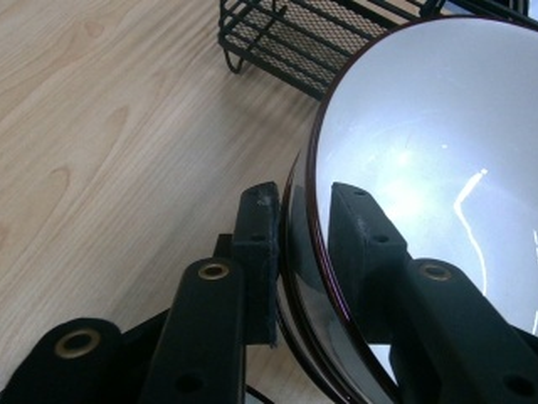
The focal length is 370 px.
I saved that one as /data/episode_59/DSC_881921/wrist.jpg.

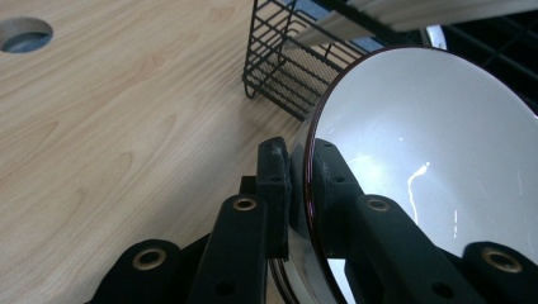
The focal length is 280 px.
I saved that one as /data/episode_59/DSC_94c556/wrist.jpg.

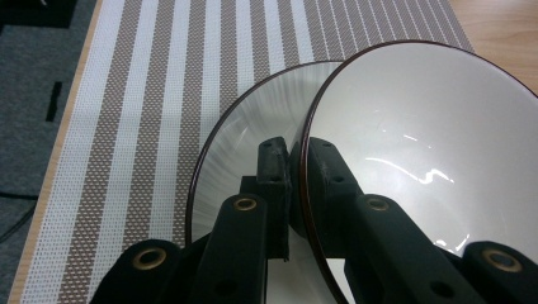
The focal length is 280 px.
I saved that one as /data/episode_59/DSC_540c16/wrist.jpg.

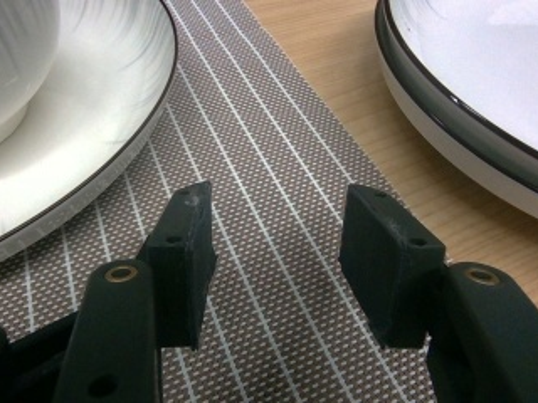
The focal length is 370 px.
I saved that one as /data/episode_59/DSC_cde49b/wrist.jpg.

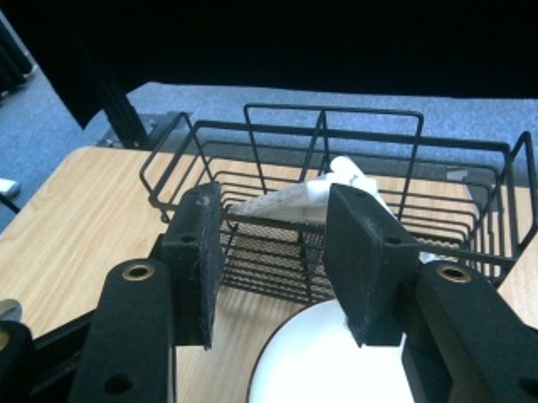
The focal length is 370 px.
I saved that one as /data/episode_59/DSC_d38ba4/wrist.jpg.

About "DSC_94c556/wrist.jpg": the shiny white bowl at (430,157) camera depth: 16cm
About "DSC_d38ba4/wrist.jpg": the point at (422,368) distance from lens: 7cm
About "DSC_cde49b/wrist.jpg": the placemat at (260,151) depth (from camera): 14cm
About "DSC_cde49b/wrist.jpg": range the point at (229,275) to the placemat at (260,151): 5cm
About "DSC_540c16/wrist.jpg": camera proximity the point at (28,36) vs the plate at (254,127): the plate at (254,127)
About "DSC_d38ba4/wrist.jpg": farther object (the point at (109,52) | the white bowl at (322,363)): the point at (109,52)
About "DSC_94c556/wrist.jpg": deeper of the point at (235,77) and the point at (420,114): the point at (235,77)
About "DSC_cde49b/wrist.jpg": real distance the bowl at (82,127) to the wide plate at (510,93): 17cm
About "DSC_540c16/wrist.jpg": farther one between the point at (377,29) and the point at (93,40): the point at (377,29)
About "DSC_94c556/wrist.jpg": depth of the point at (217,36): 31cm
